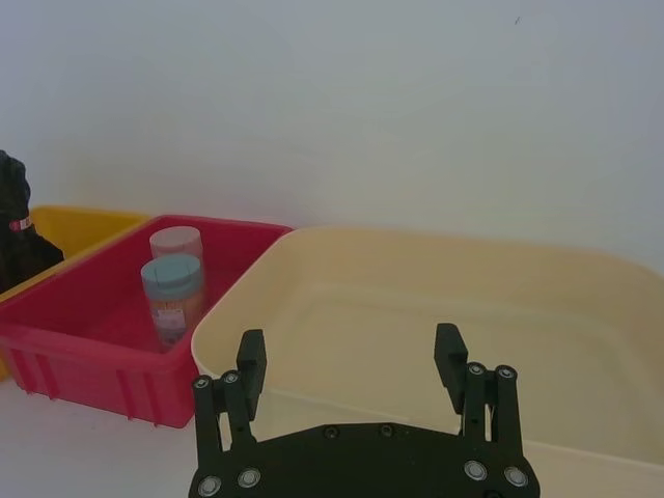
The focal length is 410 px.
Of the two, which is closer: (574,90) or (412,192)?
(574,90)

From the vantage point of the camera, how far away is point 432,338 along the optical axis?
0.40 meters

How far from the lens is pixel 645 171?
1.185 ft

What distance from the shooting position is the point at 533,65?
349mm

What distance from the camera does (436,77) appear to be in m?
0.37

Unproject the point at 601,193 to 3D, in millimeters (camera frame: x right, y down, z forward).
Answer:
(251, -52, 379)

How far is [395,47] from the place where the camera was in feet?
1.22

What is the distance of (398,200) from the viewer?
435 mm

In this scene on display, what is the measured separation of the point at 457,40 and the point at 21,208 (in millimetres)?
458

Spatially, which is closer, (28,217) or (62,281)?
(62,281)

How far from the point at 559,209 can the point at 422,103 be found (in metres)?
0.17

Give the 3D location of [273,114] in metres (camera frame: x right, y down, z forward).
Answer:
(-0.064, -0.142, 0.430)

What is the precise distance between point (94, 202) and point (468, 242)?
476mm

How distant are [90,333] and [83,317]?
1.7cm

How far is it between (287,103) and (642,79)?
314mm

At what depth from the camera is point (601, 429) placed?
0.986ft

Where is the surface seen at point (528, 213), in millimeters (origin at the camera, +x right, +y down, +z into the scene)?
(194, -36, 405)

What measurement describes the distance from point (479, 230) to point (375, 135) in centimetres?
14.7

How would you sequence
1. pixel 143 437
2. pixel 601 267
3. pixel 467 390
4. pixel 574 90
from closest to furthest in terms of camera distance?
1. pixel 467 390
2. pixel 143 437
3. pixel 574 90
4. pixel 601 267

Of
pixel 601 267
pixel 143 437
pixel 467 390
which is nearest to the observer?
pixel 467 390

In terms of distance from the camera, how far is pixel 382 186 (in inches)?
17.04

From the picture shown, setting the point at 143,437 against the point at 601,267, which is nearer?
the point at 143,437

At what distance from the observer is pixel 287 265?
42.7 cm
